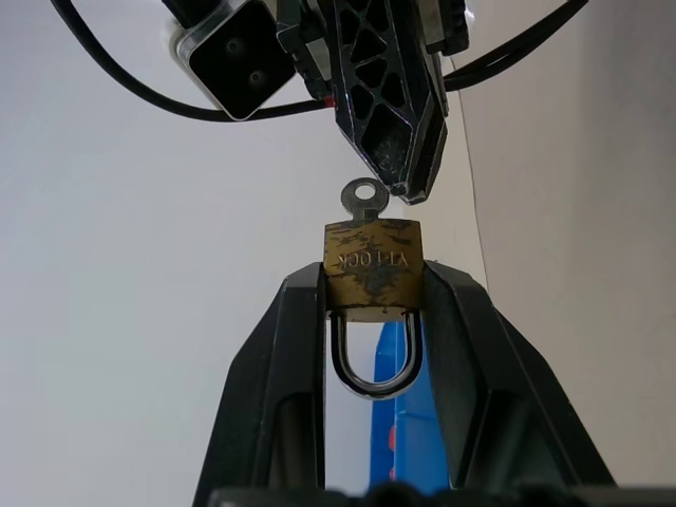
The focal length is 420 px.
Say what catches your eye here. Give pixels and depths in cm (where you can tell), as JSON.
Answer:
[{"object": "silvery U-shaped shackle", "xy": [376, 370]}, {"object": "small silvery key", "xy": [365, 196], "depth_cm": 10.9}, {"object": "small yellow-brass padlock", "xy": [372, 278], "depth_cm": 9.4}]

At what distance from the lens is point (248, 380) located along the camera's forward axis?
0.064m

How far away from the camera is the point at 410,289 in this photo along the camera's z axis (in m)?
0.093

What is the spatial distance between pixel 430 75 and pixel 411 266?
46 mm

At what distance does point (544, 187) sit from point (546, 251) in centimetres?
4.8

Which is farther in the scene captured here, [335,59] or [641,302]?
[641,302]

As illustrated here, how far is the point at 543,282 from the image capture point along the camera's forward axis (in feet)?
0.975

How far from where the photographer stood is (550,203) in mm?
293

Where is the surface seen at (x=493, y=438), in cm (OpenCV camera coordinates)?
(2.4, 2.9, 6.5)

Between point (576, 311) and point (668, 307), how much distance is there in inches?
2.85

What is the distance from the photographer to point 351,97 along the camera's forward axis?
104 millimetres

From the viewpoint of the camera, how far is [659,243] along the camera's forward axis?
0.191m

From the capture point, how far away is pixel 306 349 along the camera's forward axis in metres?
0.067

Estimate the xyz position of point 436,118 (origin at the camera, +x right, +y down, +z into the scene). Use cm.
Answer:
(2.4, -3.3, 10.1)

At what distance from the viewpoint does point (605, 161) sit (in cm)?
23.4

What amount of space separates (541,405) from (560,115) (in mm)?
285

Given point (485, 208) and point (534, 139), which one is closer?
point (534, 139)
